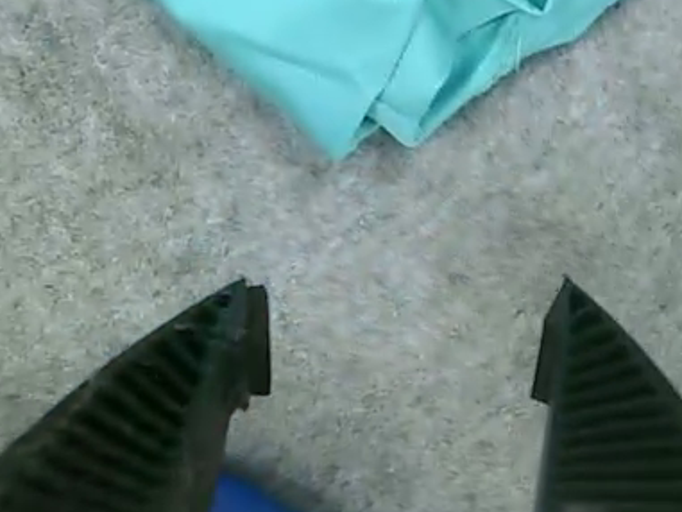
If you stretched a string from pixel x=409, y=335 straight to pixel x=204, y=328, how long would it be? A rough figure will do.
16 centimetres

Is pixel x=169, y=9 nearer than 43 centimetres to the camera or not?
yes

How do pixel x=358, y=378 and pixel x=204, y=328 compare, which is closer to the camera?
pixel x=204, y=328

